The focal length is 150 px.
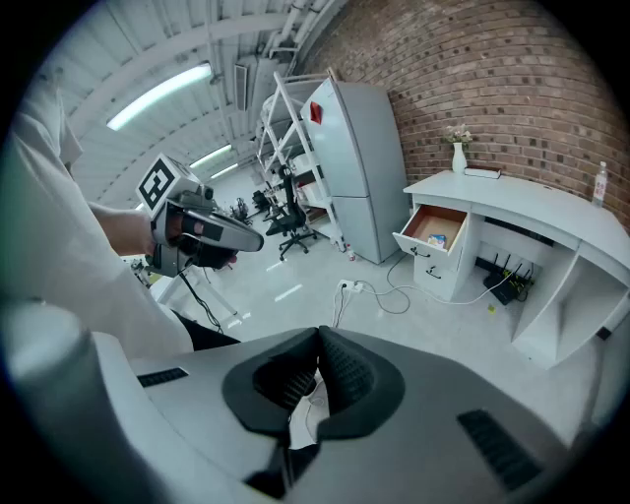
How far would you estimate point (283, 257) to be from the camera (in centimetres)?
234.4

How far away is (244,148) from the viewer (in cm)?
428.0

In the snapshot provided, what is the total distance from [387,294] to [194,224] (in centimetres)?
131.7

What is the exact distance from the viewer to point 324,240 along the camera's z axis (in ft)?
7.63

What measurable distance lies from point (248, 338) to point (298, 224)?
5.111 ft

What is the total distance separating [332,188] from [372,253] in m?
0.78

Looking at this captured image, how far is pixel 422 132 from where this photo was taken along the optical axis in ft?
3.01

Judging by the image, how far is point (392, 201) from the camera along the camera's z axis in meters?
1.27

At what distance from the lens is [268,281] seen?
1.96 metres

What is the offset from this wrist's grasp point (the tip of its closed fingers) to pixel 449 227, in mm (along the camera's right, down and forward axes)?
(784, -201, 616)

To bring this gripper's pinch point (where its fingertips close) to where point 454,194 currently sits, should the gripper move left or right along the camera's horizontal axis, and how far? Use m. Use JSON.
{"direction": "right", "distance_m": 0.688}

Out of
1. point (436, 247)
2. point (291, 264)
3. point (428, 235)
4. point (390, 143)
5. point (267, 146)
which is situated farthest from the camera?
point (267, 146)

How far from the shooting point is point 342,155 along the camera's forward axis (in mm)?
1061

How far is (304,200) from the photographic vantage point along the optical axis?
7.289ft

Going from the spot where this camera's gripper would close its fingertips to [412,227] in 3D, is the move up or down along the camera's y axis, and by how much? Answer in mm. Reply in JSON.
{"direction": "up", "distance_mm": 211}

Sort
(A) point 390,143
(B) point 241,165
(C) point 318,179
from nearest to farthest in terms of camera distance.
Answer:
(A) point 390,143
(C) point 318,179
(B) point 241,165

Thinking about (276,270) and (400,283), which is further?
(276,270)

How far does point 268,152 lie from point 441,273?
4425mm

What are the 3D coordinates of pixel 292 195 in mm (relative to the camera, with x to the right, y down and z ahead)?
(-356, -777, 1941)

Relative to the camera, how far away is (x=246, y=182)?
4719 mm

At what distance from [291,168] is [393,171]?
58.02 inches

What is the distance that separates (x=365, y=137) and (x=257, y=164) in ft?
16.64

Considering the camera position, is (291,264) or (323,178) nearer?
(323,178)

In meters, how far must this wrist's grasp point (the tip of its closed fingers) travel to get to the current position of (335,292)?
1.36

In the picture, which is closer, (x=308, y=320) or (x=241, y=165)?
(x=308, y=320)

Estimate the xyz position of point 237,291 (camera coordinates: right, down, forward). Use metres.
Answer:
(-1.187, 0.573, 1.992)

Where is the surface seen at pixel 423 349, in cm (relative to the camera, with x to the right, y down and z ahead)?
(65.8, 61.4, 73.0)
